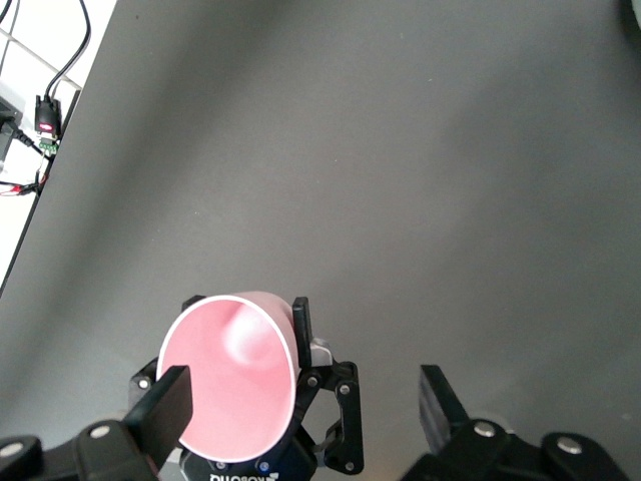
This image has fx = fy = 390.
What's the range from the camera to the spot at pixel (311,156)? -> It's 56.5 cm away.
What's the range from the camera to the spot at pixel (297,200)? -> It's 59.4 cm away.
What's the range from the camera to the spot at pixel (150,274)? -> It's 69.1 cm away.
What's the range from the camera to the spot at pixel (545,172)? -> It's 52.2 cm away.
